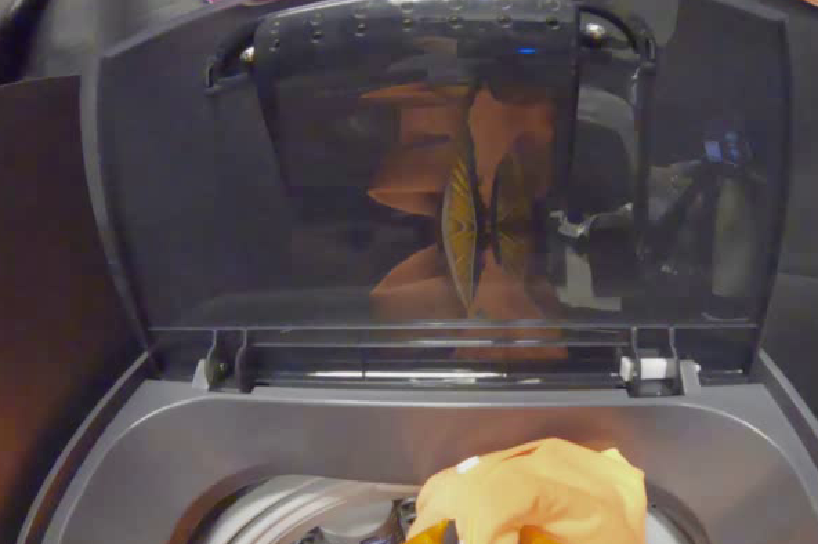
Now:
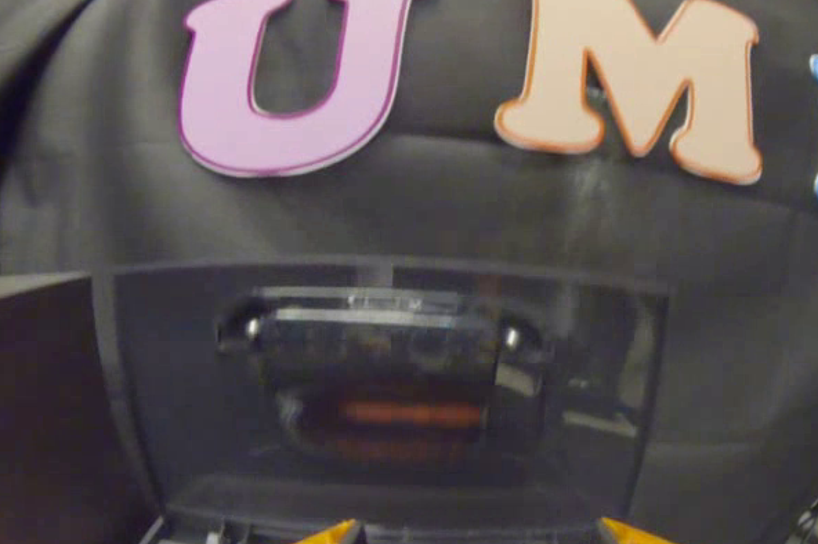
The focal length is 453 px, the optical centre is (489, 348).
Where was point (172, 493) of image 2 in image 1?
[162, 320]
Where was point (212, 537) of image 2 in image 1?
[201, 365]
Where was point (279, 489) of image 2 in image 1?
[288, 280]
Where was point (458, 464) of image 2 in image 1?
[535, 216]
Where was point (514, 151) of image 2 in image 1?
out of view
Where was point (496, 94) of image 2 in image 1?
out of view
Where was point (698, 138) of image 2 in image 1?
out of view
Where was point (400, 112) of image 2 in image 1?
out of view
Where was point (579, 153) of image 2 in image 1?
out of view
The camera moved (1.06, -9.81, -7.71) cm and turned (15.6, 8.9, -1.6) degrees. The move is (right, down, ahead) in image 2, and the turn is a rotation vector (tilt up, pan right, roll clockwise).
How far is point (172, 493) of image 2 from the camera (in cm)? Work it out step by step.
In image 1: (162, 320)
Lens distortion: too large to triangulate
Depth ≈ 26.5 cm
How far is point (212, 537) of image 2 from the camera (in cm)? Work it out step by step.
In image 1: (201, 365)
Lens distortion: too large to triangulate
Depth ≈ 26.0 cm
